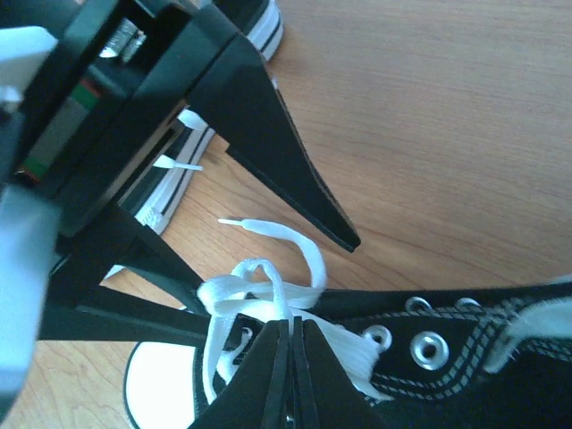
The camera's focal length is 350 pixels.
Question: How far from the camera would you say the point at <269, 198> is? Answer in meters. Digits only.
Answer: 0.217

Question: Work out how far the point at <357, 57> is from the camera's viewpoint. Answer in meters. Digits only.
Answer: 0.222

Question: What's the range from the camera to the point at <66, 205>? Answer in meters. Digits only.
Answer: 0.088

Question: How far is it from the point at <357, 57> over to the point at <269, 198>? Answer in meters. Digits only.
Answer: 0.106

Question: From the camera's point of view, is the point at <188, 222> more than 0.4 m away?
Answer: No

